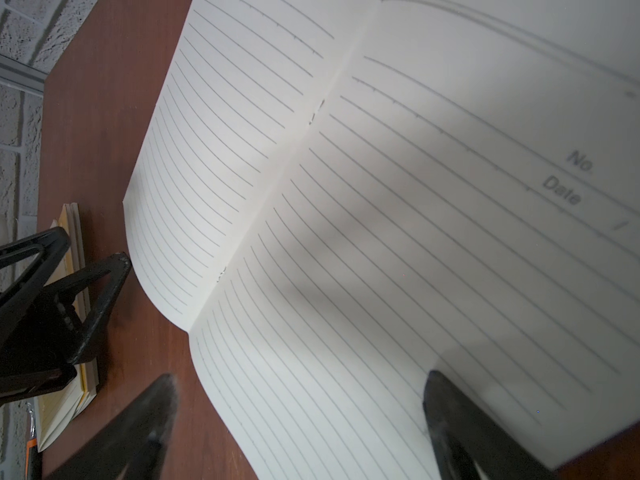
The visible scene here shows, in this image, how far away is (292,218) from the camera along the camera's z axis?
0.429 ft

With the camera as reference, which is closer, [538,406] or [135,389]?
[538,406]

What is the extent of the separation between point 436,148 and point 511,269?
1.73 inches

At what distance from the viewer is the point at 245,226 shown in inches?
5.91

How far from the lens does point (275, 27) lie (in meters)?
0.13

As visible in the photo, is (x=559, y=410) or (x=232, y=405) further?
(x=232, y=405)

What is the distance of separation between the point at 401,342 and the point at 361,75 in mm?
101

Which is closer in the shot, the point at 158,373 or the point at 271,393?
the point at 271,393

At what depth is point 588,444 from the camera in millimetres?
79

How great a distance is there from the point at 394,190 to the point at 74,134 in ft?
1.46

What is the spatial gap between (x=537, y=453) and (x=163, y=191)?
223 mm

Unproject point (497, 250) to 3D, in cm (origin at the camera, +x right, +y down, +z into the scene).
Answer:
(5.6, 0.3, 8.9)

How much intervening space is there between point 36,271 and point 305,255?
17.1 centimetres

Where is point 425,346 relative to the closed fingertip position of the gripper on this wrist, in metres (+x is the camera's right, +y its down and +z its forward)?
(0.043, -0.014, 0.004)

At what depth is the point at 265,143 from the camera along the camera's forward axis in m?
0.14

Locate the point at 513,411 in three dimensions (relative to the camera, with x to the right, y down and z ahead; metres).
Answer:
(0.059, 0.049, 0.087)

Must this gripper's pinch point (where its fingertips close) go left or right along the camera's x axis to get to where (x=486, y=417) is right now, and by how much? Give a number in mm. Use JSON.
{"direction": "right", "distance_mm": 49}

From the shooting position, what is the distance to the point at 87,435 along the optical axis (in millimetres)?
274

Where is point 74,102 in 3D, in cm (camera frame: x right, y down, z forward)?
(-34.0, -17.7, 34.9)

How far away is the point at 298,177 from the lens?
0.13 m

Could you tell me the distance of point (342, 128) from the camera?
0.384 ft

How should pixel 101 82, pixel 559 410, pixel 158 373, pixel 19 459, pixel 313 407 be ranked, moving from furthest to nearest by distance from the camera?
pixel 19 459, pixel 101 82, pixel 158 373, pixel 313 407, pixel 559 410

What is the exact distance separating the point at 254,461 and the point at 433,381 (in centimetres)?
11.0

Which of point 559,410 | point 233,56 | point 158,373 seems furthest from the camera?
point 158,373

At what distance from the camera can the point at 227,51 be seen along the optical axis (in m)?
0.15

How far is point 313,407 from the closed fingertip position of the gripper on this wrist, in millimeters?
34

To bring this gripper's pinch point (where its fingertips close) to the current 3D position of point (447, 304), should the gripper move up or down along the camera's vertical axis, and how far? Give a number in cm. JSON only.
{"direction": "up", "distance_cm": 2.9}
